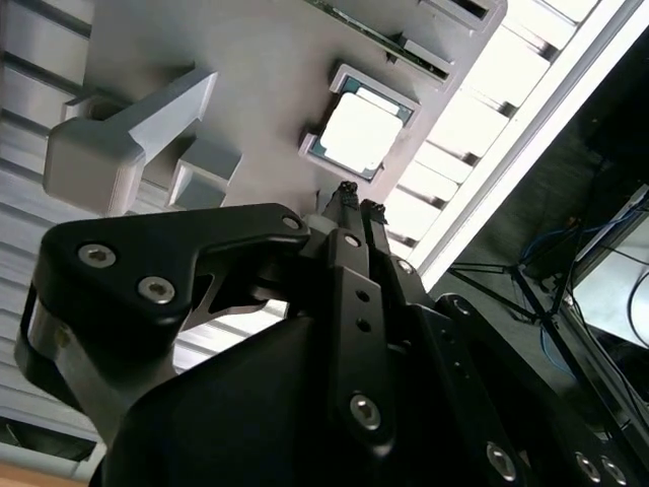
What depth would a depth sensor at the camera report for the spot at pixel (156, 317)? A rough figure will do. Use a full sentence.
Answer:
The camera sees the spot at pixel (156, 317) at a depth of 7 centimetres.
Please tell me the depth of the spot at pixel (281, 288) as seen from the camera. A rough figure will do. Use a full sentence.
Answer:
The scene depth at the spot at pixel (281, 288) is 11 centimetres.
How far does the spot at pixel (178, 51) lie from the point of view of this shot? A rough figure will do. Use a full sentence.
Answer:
Measured from the camera, the spot at pixel (178, 51) is 25 centimetres away.
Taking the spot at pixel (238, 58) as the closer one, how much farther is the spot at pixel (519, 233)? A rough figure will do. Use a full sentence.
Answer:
The camera's distance to the spot at pixel (519, 233) is greater than its distance to the spot at pixel (238, 58) by 104 centimetres.
